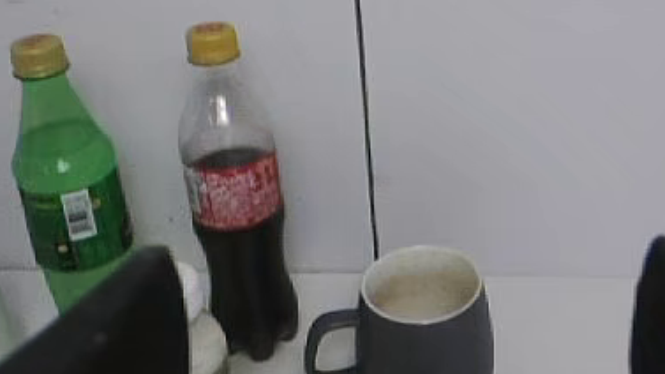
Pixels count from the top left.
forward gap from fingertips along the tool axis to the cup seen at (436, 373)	308mm
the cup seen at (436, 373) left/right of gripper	right
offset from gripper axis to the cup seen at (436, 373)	right by 18mm / down by 271mm
